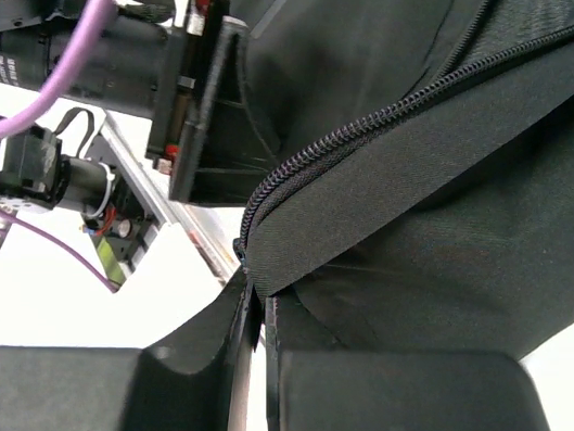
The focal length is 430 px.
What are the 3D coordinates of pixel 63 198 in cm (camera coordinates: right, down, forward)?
(-24.3, -1.9, 45.7)

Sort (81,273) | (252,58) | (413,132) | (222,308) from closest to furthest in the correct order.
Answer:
(222,308), (413,132), (252,58), (81,273)

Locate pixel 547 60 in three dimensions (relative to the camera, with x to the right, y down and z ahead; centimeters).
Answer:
(10.7, -6.4, 17.6)

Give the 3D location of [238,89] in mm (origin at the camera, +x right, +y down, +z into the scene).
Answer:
(-25, -64, 220)

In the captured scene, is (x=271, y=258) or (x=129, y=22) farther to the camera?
(x=129, y=22)

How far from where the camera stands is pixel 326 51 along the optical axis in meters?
0.329

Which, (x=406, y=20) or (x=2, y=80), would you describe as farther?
(x=406, y=20)

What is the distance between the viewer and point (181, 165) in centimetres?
22.8

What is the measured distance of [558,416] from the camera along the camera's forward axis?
0.640 feet

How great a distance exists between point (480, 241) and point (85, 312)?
17.91 inches

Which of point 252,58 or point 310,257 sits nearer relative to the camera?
point 310,257

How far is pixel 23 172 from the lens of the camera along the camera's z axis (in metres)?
0.401

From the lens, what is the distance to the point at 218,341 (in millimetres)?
80

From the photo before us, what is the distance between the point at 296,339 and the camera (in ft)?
0.271

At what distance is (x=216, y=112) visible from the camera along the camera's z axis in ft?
0.742

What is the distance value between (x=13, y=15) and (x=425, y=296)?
0.790 feet

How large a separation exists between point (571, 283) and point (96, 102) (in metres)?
0.266

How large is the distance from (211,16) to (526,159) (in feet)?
0.580

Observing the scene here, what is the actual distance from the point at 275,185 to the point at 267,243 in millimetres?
18

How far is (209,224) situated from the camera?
0.387 metres

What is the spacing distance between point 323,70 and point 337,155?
8.92 inches

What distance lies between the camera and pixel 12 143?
1.309ft

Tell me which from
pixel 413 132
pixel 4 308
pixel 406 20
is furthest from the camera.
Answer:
pixel 4 308
